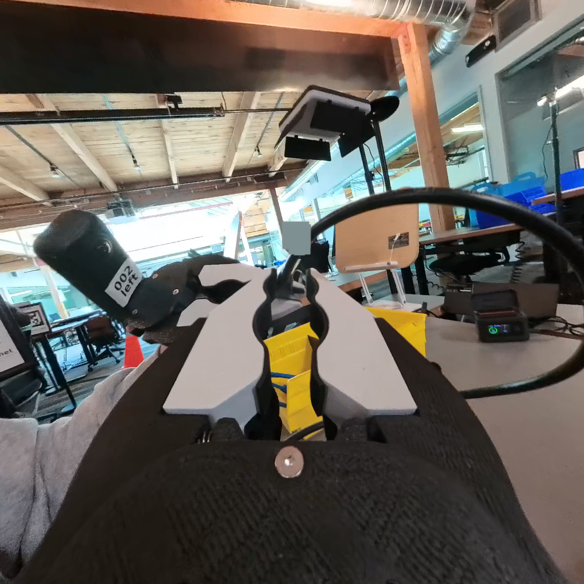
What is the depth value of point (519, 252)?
The camera is 3.059 metres from point (519, 252).
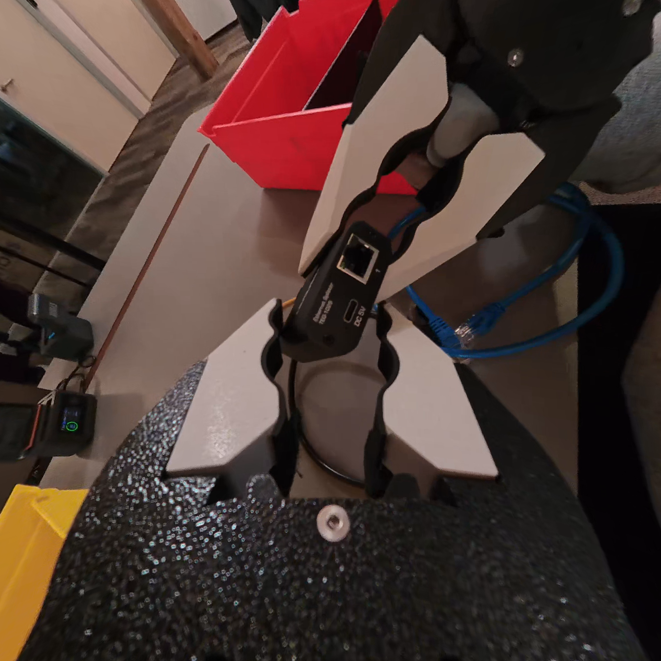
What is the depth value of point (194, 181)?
The camera is 0.539 metres from point (194, 181).
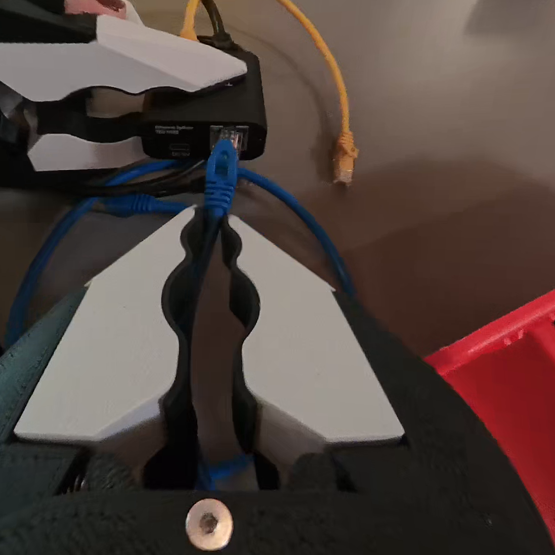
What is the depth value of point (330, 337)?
The camera is 0.086 metres from point (330, 337).
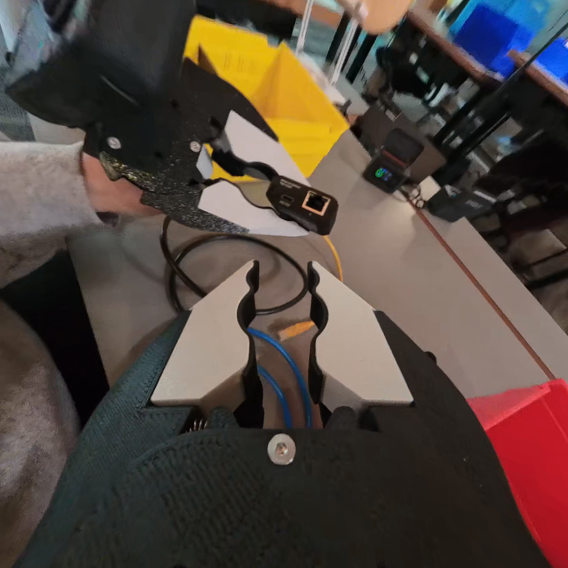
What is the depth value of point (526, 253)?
The camera is 2.276 metres from point (526, 253).
